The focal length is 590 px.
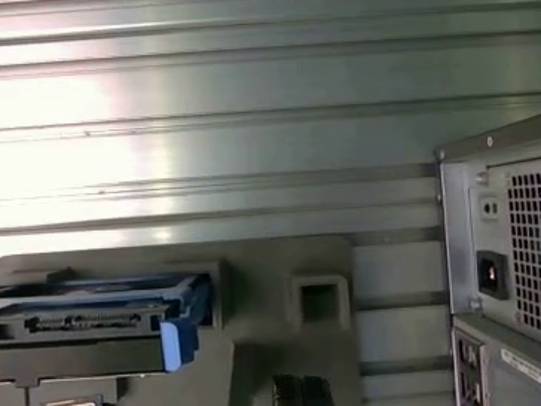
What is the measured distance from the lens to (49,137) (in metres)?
0.361

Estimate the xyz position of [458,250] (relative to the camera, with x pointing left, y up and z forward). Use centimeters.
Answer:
(-11.3, -2.8, 35.5)

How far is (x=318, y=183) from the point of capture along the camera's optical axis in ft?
1.202

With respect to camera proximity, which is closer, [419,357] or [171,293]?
[171,293]

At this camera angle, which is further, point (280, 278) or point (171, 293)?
point (280, 278)

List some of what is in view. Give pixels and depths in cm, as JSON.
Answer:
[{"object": "disk", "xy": [28, 336], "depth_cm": 20.7}]

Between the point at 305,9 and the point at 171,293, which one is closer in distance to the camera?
the point at 171,293

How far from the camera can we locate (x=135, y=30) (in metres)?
0.363

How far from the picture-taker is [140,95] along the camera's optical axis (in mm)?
363

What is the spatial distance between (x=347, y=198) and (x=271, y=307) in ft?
0.266

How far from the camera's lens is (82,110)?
0.362m

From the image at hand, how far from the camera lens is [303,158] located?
366 millimetres

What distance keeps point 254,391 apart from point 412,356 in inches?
3.90

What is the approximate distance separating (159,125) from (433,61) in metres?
0.177

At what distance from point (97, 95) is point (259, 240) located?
135 mm

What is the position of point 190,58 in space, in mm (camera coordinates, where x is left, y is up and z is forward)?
(50, 90, 364)

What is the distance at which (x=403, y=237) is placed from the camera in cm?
36.8

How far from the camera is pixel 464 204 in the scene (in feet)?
1.162
